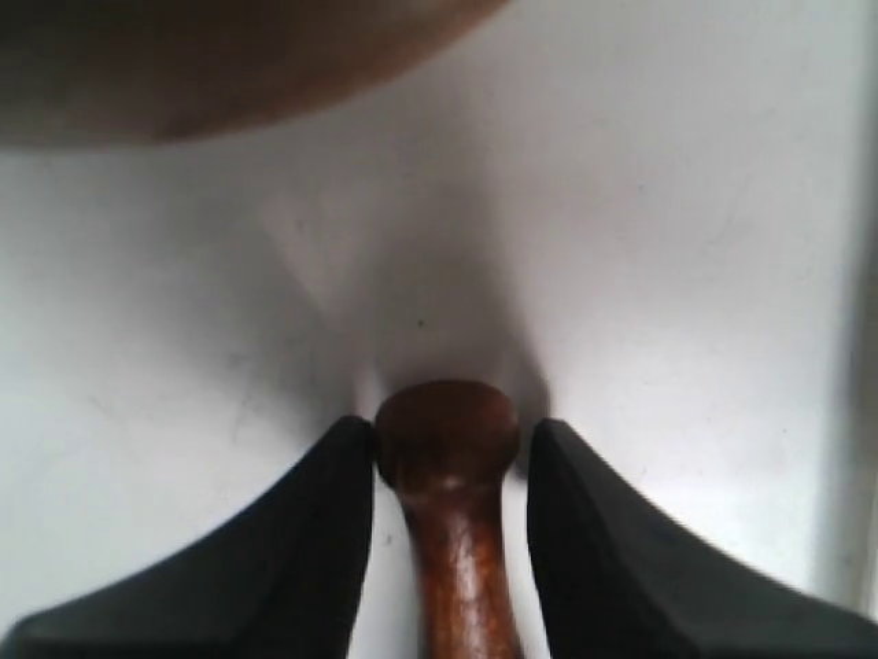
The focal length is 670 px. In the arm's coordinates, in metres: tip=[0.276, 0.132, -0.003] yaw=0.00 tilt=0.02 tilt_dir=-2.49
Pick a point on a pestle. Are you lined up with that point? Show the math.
Pestle: pixel (452, 433)
Where the gripper would land: (446, 492)
Error right in the image ≈ 0.001 m
Error up in the image ≈ 0.016 m
Image right, in the arm's axes = (cos(yaw), sin(yaw)) = (cos(0.00), sin(0.00)) = (1.000, 0.000)
Image up, in the arm's axes = (-sin(yaw), cos(yaw)) = (0.000, 1.000)
Move = error right × image right + error up × image up = 0.001 × (1.000, 0.000) + 0.016 × (0.000, 1.000) = (0.001, 0.016) m
Target = tip + move = (0.276, 0.132) + (0.001, 0.016) = (0.277, 0.148) m
Length of the move = √(0.001² + 0.016²) = 0.016 m
Lined up (within 0.02 m)? 0.016 < 0.02, so yes
